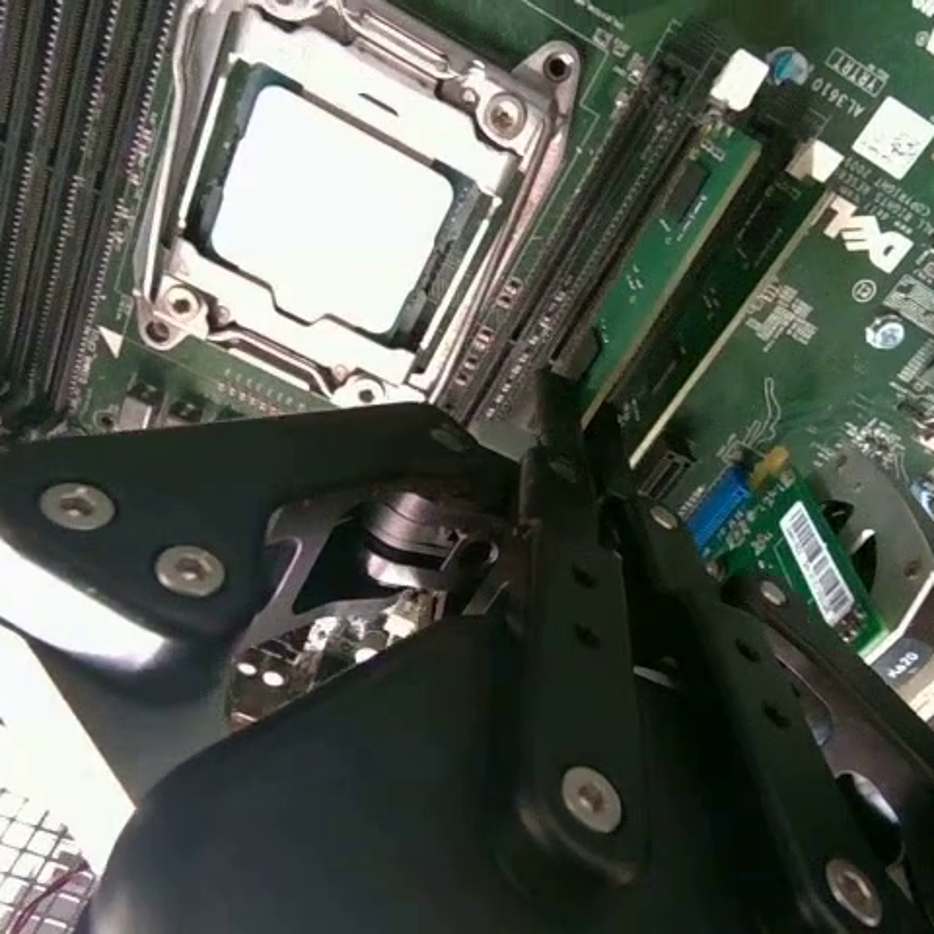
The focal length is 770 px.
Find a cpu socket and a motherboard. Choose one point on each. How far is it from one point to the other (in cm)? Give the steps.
Cpu socket: pixel (359, 174), depth: about 15.7 cm
Motherboard: pixel (787, 312), depth: about 17.4 cm
Difference in the image plane: about 9.7 cm
Depth difference = 17.4 - 15.7 = 1.7 cm
Total distance = sqrt(difference in the image plane^2 + depth difference^2) = sqrt(9.7^2 + 1.7^2) = 9.8 cm
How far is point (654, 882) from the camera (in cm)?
6.7
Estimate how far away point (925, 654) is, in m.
0.133
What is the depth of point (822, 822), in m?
0.073
